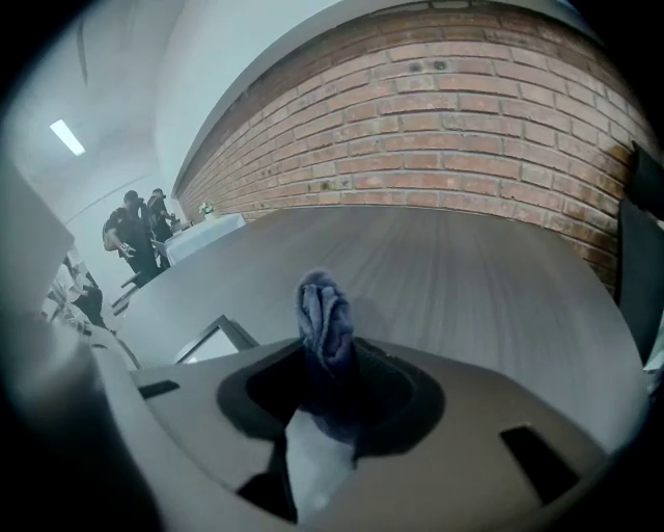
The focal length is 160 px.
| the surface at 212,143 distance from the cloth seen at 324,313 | 155.9 cm |
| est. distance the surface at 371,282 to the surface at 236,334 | 19.5 cm |
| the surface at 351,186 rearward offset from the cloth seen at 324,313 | 45.7 cm |
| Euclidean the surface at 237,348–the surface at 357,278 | 18.3 cm |
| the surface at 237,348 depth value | 15.2 cm |
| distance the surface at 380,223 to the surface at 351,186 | 25.9 cm |
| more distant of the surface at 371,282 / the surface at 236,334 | the surface at 371,282 |
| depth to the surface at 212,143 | 88.3 cm |
